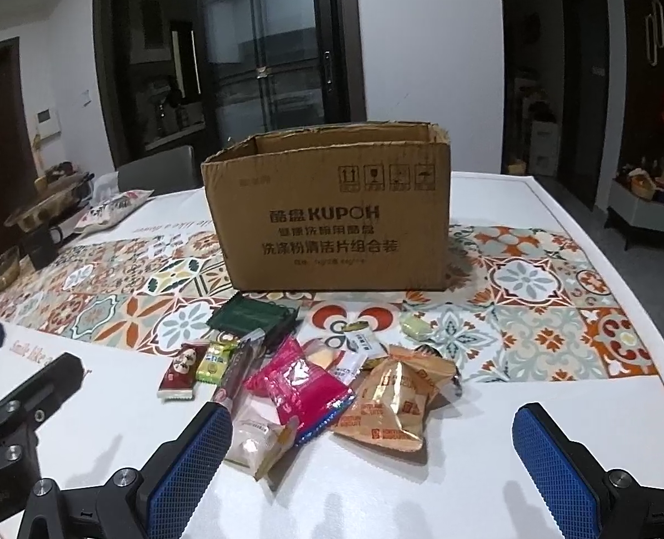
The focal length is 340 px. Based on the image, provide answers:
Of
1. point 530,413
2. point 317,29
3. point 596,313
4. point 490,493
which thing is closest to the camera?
point 530,413

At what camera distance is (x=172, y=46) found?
274.6 centimetres

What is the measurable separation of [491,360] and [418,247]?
0.12 metres

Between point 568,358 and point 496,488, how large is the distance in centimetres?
13.8

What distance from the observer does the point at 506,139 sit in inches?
51.09

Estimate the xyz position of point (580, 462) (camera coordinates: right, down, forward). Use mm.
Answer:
(61, 47, 59)

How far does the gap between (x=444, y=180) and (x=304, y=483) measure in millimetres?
256

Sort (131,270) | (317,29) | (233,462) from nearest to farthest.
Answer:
1. (233,462)
2. (131,270)
3. (317,29)

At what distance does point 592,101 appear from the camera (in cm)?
200.2

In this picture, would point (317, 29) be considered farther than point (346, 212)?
Yes

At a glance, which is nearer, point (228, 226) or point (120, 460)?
point (120, 460)

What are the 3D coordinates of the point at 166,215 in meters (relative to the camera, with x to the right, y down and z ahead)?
(-0.385, -0.132, 0.723)

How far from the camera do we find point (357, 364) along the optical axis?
0.25 meters

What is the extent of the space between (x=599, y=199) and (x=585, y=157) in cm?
49.1

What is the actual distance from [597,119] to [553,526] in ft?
10.06

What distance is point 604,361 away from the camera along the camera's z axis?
217mm

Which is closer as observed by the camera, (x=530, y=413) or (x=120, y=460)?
(x=530, y=413)

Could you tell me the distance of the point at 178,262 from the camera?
19.13 inches

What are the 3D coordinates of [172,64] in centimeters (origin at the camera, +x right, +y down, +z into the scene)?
(-160.4, -202.3, 264.8)

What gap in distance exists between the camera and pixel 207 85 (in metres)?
1.54

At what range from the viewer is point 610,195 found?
5.976ft

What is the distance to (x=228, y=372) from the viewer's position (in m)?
0.26
